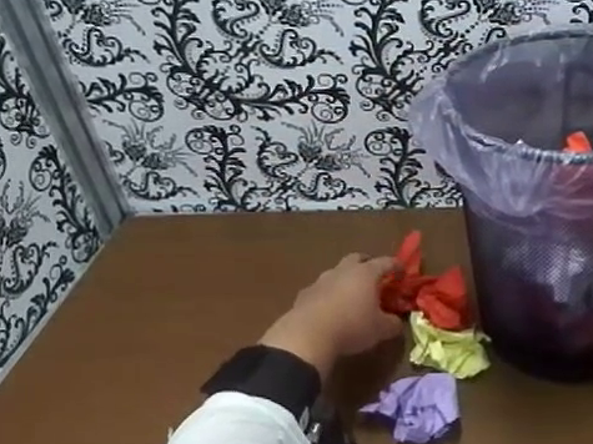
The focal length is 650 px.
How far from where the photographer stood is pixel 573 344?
561 mm

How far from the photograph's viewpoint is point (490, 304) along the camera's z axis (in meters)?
0.61

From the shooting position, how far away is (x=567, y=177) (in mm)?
415

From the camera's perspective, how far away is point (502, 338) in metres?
0.63

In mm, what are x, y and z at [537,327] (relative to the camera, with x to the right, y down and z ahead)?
(216, 98, 569)

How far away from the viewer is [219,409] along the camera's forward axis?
0.47 m

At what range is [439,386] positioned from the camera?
570 millimetres

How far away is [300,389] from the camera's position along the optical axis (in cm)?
50.3

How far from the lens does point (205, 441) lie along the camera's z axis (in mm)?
444

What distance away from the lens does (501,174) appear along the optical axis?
0.45m
